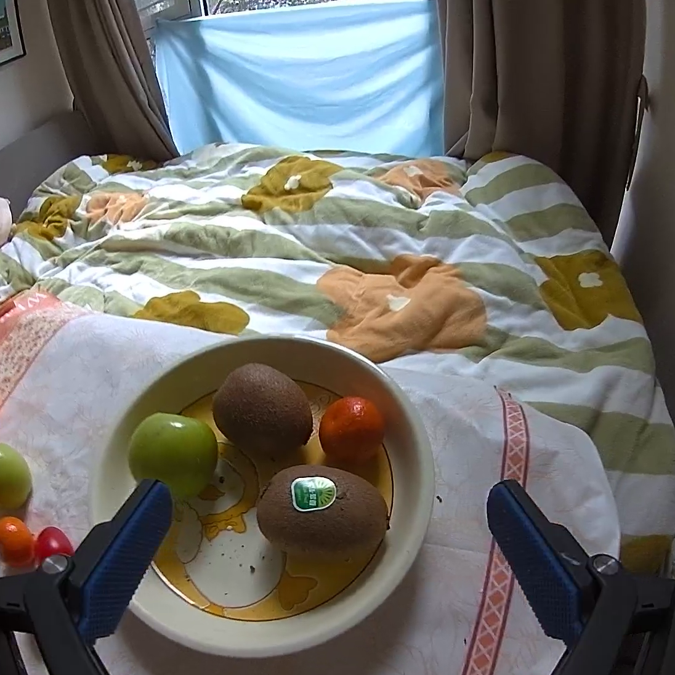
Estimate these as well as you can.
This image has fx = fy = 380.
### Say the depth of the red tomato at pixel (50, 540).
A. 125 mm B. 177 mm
B.

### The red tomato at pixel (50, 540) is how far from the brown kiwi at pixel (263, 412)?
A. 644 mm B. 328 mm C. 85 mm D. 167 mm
D.

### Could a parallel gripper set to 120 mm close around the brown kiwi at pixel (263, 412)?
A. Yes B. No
A.

